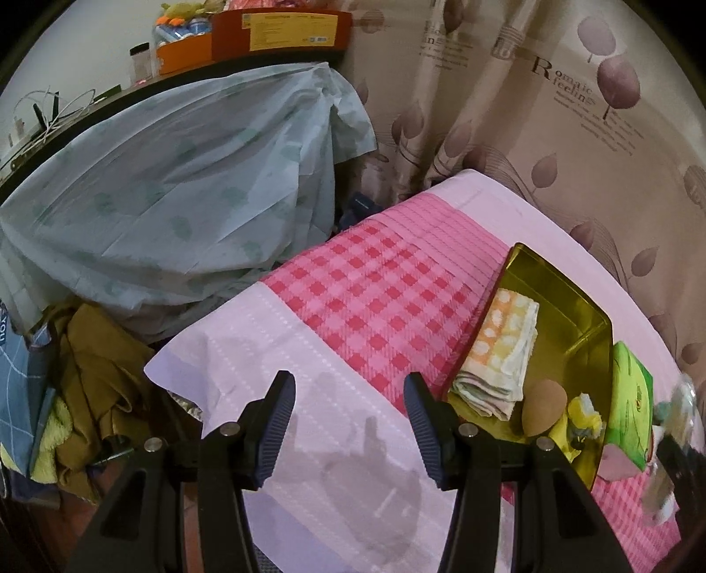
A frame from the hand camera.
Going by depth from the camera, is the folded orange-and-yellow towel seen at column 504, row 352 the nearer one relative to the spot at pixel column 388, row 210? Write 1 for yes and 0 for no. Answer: 1
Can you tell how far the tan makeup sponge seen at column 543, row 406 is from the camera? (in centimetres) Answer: 17.2 cm
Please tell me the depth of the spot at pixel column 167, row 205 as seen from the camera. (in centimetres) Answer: 46.4 cm
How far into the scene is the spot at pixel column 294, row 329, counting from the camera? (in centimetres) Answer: 22.8 cm
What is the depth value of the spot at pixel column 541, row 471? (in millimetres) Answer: 51 mm
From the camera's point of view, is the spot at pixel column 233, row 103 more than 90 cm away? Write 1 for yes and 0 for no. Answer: 0
